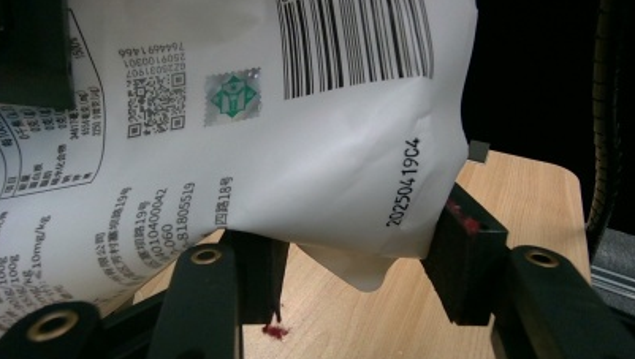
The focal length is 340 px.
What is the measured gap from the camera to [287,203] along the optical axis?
6.3 centimetres

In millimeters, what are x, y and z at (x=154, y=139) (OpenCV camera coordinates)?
(-35, -9, 74)

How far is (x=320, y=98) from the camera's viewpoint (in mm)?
66

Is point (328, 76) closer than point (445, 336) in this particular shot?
Yes

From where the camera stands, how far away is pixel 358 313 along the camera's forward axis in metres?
0.202

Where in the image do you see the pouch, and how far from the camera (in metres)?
(244, 133), 0.070 metres

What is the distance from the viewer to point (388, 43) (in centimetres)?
6.4

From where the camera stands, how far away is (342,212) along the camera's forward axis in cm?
6.5

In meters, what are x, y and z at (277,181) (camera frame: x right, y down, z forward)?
(-0.007, 0.000, 0.063)

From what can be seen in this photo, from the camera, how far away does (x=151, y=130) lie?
0.074m

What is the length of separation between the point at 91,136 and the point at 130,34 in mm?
23

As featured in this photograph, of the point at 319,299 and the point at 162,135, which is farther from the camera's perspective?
the point at 319,299

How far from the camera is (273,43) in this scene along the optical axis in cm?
7.0

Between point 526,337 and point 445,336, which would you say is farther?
point 445,336

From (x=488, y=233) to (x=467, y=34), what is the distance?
0.039m

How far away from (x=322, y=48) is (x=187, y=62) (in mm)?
29

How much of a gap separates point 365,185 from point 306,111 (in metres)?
0.018

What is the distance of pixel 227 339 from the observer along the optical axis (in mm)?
48
